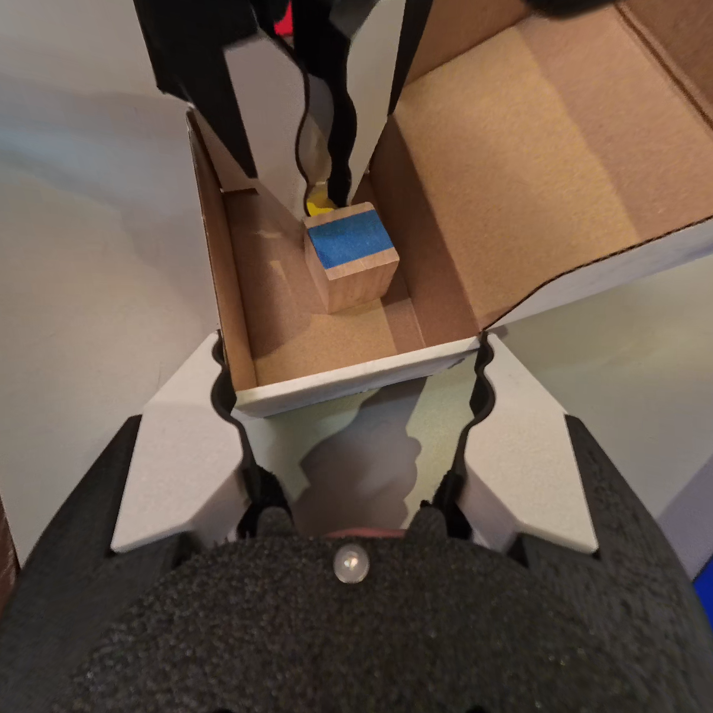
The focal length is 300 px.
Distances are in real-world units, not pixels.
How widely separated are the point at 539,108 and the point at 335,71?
0.313ft

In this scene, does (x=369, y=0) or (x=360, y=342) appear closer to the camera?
(x=369, y=0)

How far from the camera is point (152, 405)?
87mm

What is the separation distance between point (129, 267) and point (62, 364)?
64 millimetres

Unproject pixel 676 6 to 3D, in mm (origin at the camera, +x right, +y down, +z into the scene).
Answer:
(123, -134, 115)

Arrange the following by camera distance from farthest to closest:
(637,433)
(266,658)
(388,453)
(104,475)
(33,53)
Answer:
1. (33,53)
2. (637,433)
3. (388,453)
4. (104,475)
5. (266,658)

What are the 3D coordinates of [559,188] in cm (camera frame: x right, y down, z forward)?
(8.7, -7.2, 12.8)

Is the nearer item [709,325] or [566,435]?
[566,435]

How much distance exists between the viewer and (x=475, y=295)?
132mm

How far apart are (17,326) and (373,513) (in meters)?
0.21

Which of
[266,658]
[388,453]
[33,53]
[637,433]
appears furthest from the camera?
[33,53]

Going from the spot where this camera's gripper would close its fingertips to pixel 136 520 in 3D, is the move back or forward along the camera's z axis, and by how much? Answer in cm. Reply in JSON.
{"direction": "back", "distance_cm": 9.3}

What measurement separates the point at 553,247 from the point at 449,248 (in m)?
0.04

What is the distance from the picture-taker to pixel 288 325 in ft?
0.58

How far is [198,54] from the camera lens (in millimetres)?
81

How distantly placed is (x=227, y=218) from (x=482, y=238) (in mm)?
156

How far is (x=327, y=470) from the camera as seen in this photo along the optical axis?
0.16 m

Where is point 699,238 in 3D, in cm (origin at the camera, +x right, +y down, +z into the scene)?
(10.2, -3.5, 8.9)

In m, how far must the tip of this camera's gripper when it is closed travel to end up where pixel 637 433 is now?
0.19

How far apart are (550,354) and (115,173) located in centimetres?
30.5

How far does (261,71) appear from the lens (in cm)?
9.2

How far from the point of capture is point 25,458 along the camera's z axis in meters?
0.14

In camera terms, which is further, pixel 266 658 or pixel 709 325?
pixel 709 325

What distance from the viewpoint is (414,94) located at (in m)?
0.16

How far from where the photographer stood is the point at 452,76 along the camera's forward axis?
0.15 m

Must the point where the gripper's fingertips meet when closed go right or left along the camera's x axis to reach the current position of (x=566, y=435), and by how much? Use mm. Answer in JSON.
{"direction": "right", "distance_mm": 55}

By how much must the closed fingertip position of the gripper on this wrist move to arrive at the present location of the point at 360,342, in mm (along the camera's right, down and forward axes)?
(3, 7, 27)
